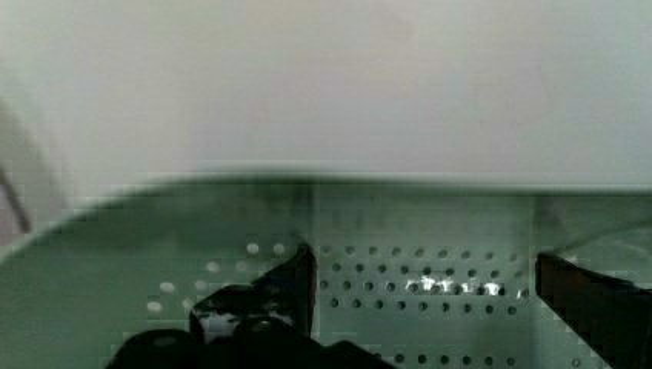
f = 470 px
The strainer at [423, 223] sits eighteen centimetres from the camera.
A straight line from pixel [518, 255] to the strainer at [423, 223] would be four centimetres long.
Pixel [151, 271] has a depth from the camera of nineteen centimetres.
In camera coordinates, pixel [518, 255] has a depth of eighteen centimetres.
